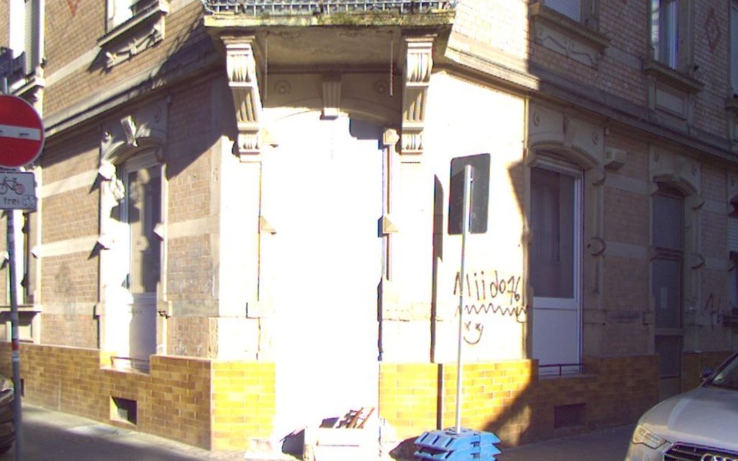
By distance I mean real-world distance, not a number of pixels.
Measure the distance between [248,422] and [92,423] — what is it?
111 inches

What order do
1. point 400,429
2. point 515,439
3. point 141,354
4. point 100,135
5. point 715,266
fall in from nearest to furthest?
point 400,429 < point 515,439 < point 141,354 < point 100,135 < point 715,266

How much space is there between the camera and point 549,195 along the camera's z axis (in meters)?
10.5

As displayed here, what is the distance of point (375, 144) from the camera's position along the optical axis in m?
8.18

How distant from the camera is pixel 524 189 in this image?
359 inches

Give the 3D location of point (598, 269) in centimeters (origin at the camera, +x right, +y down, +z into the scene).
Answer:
(295, 51, 1024)

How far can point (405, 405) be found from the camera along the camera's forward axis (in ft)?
25.5

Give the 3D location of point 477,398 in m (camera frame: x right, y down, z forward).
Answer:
(1.15, 1.72, 8.10)

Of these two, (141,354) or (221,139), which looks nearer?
(221,139)

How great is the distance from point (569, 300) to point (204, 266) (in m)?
4.77

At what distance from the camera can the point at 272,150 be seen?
26.6ft

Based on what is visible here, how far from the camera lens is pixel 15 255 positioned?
12595mm

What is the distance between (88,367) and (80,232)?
190 cm

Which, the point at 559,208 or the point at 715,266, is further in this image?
the point at 715,266

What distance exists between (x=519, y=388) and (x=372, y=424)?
6.16 ft

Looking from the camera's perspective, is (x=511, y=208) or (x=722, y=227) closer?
(x=511, y=208)

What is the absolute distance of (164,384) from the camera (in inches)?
334

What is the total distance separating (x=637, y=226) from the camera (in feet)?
35.9

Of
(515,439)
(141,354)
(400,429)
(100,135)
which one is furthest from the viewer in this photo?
(100,135)

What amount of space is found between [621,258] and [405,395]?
14.2 ft

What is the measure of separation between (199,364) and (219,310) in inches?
24.1

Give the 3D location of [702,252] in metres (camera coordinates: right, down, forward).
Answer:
(5.05, 0.34, 12.21)

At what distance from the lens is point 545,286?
1015cm
